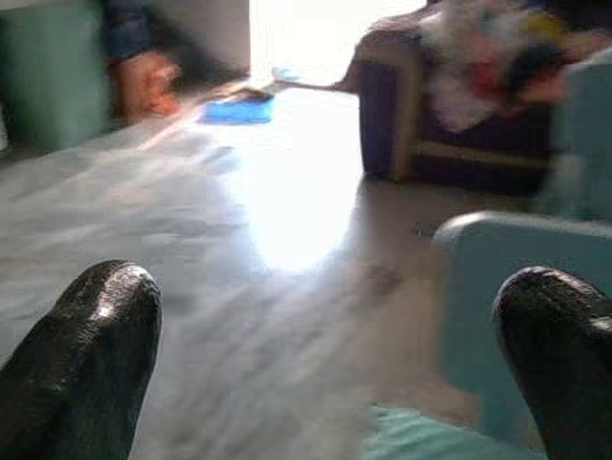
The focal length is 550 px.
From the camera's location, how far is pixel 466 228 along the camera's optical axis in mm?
516

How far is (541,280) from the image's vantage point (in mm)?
94

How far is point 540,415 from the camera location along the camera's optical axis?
0.090 meters

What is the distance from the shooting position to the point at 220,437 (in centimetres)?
104.4

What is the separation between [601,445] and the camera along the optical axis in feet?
0.243

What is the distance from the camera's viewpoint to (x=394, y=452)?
51.1cm

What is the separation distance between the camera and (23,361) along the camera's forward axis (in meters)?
0.069

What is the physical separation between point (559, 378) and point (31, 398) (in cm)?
7.5

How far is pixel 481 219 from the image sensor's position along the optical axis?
51.5 centimetres

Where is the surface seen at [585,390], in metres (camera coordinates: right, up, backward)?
(0.040, -0.023, -0.077)

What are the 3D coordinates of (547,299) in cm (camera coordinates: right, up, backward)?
(3.9, -1.1, -8.9)

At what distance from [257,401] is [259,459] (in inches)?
5.66

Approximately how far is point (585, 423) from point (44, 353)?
0.247 ft

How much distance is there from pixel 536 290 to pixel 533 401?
1.9 cm

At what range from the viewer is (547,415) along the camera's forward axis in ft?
0.289

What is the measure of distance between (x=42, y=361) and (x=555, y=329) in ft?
0.244

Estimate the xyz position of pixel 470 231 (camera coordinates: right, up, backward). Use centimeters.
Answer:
(15.3, -0.1, -51.4)
